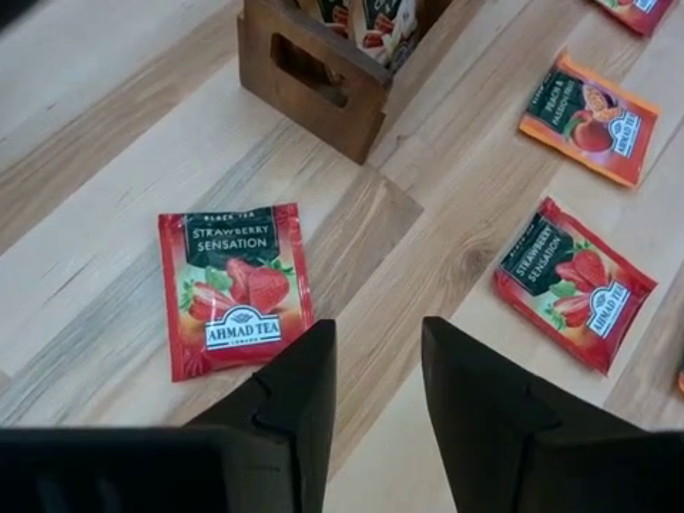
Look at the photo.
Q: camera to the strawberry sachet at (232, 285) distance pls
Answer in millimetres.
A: 207 millimetres
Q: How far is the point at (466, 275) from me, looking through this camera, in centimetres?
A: 23 centimetres
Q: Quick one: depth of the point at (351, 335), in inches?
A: 8 inches
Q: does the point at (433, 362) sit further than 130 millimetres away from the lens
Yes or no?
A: No
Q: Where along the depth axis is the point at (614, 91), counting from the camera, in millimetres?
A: 279 millimetres
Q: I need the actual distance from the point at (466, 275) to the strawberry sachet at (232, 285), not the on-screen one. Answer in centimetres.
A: 11 centimetres
